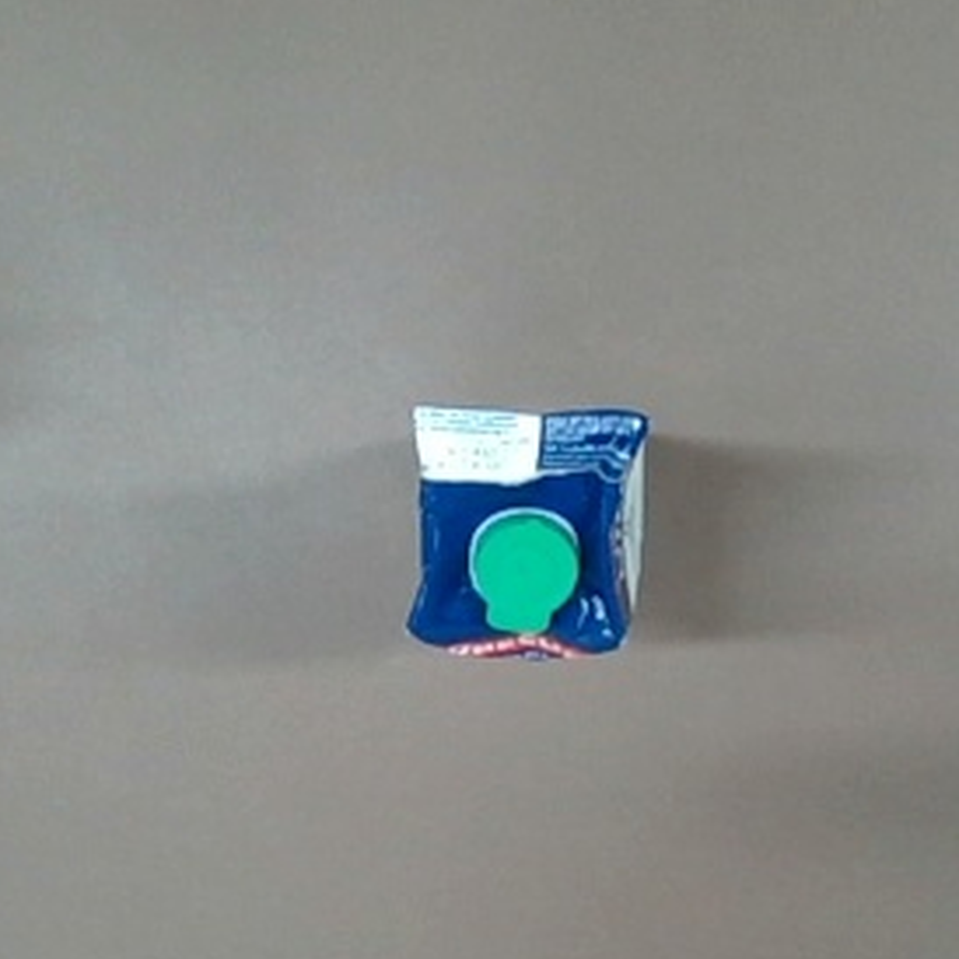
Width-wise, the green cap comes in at 3 centimetres.
